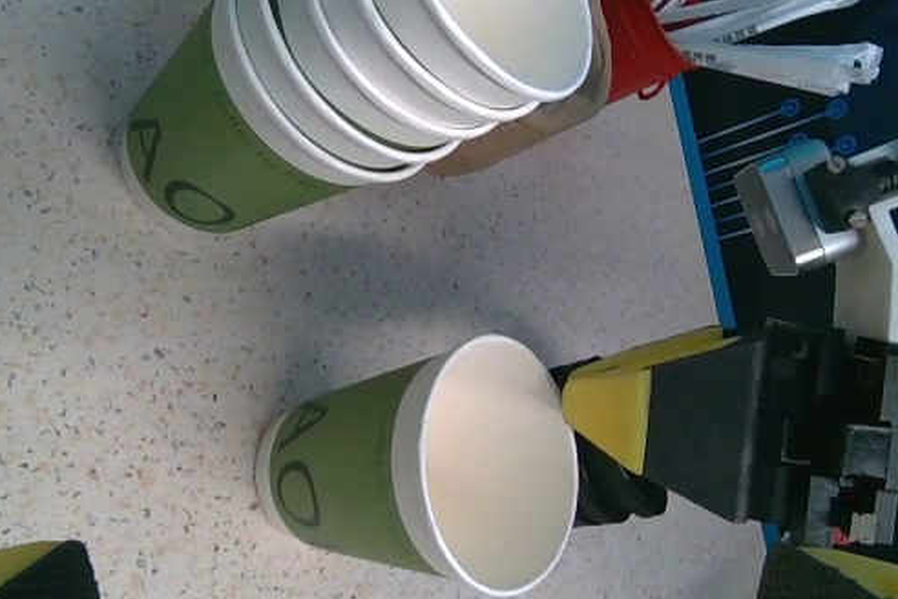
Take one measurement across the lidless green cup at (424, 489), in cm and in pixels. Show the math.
True size ≈ 7.2 cm
Endpoints: (383, 377), (458, 579)
Size in the image = √((458 - 383)² + (579 - 377)²) = 215 px
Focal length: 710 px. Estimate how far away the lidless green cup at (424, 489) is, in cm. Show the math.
Distance from the camera = focal length × true size / size in the image = 710 × 7.2 / 215 = 23.8 cm
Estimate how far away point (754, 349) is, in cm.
21.9
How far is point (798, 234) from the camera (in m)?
0.235
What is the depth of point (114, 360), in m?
0.267
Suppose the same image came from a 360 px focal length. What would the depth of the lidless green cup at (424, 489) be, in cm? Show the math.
Distance from the camera = focal length × true size / size in the image = 360 × 7.2 / 215 = 12.1 cm
